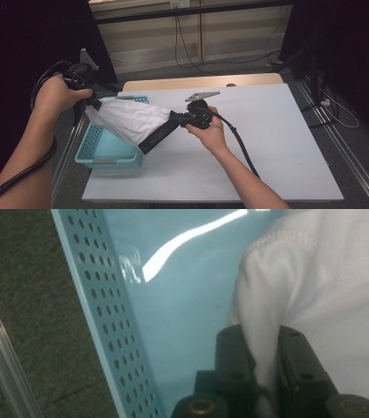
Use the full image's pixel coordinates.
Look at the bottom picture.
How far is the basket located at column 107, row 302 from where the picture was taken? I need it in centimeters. 29.7 centimeters
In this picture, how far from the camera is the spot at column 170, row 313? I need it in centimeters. 33.9 centimeters
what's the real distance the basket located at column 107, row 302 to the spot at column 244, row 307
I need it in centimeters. 21.5 centimeters
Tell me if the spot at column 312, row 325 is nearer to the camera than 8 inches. yes
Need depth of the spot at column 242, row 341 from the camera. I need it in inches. 3.8 inches
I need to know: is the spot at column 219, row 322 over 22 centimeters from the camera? yes
